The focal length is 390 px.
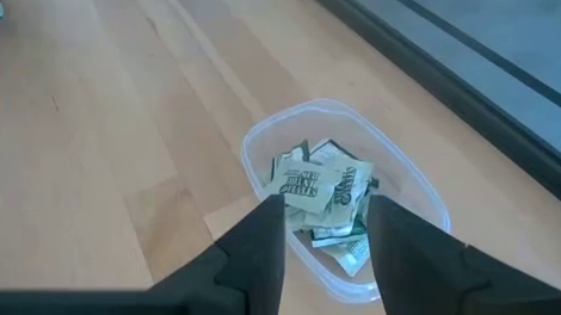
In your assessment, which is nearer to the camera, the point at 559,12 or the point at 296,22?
the point at 296,22

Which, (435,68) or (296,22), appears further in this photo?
(296,22)

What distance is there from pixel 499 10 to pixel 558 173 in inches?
78.56

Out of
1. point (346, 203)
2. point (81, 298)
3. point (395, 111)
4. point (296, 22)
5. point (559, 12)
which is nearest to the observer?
point (81, 298)

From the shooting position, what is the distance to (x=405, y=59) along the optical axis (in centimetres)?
37.6

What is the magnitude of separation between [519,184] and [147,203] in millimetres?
281

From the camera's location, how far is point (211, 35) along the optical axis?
43.5 centimetres

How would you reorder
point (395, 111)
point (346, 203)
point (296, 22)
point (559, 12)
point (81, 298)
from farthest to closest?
point (559, 12) → point (296, 22) → point (395, 111) → point (346, 203) → point (81, 298)

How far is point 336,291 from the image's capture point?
21.9cm

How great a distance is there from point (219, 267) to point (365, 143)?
0.835ft

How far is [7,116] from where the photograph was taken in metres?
0.364

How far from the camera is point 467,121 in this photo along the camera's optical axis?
33.0cm

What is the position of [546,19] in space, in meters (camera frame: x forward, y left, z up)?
(1.829, -1.279, 0.664)

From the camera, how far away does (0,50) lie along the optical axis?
432mm

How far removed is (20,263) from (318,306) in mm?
199

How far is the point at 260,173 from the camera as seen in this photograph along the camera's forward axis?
0.948 feet

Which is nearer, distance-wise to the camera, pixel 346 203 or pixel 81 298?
pixel 81 298

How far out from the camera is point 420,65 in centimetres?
36.4

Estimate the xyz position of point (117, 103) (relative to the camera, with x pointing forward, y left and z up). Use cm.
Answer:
(36.9, 15.3, 5.1)

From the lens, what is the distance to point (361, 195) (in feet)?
0.841

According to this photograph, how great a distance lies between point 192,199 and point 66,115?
0.542ft

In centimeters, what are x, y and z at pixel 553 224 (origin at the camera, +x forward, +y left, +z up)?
(26.8, -19.3, -4.8)

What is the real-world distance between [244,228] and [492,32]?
2.059m
